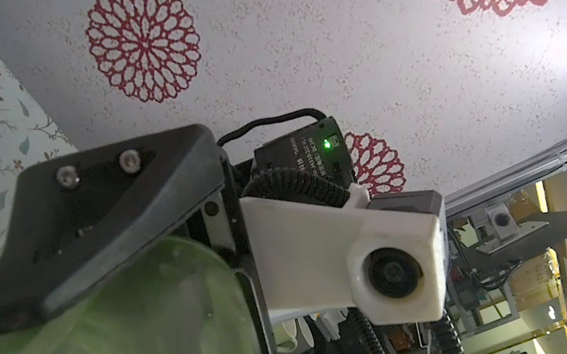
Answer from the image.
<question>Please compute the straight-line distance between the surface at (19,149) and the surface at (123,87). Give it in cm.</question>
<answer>18.9 cm</answer>
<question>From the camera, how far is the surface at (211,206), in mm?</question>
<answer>163 mm</answer>
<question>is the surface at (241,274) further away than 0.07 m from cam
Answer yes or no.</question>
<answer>Yes</answer>
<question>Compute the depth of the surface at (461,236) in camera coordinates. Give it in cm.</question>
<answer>77.7 cm</answer>
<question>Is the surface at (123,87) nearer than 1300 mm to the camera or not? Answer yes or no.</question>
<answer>Yes</answer>
